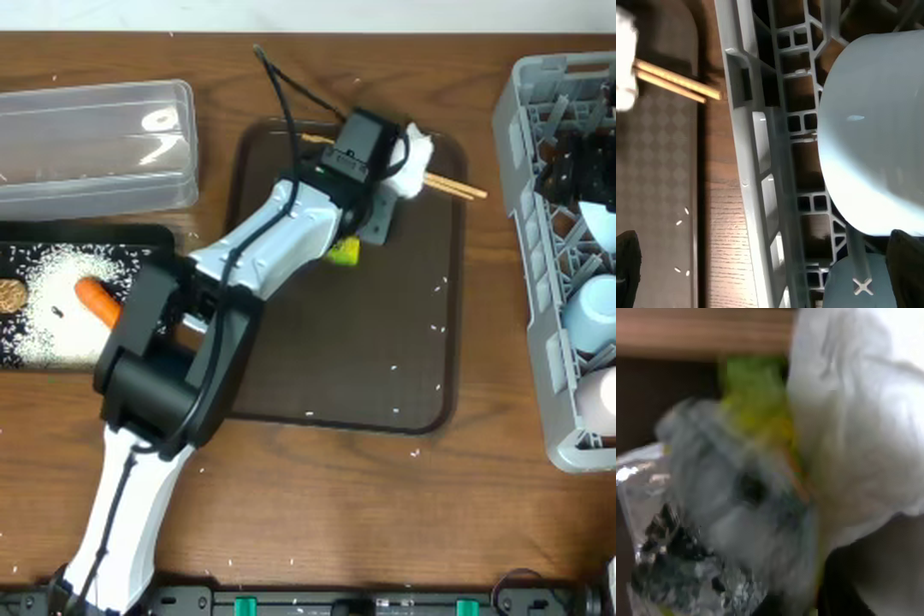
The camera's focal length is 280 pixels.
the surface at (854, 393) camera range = 2.7 inches
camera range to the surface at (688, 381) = 4.0 inches
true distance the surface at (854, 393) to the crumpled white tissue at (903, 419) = 0.6 inches
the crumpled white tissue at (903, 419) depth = 2.6 inches
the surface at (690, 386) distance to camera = 4.0 inches
